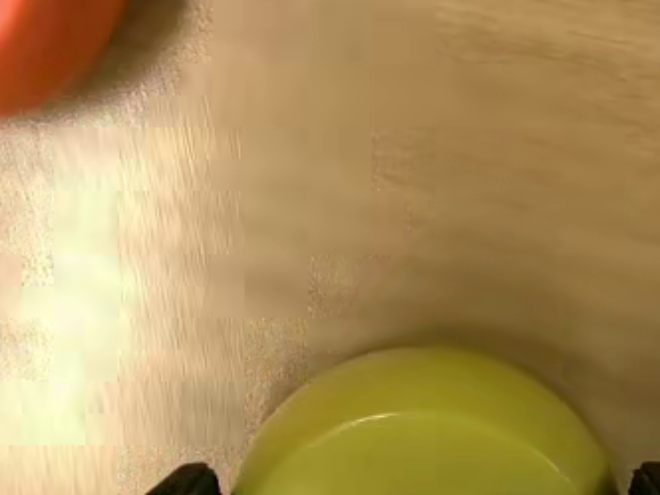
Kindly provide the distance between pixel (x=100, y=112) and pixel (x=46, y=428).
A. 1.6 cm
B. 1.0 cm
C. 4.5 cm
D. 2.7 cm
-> C
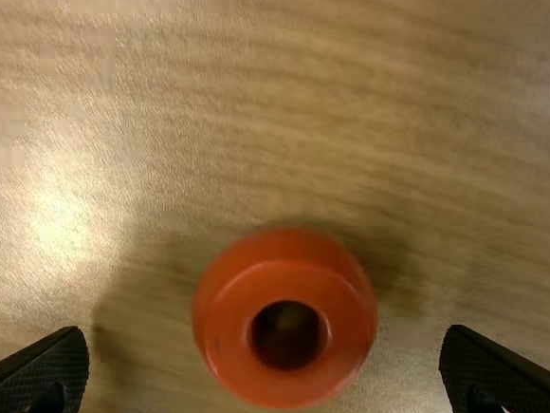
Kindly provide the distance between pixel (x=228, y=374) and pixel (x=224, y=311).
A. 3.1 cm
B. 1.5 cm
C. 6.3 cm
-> B
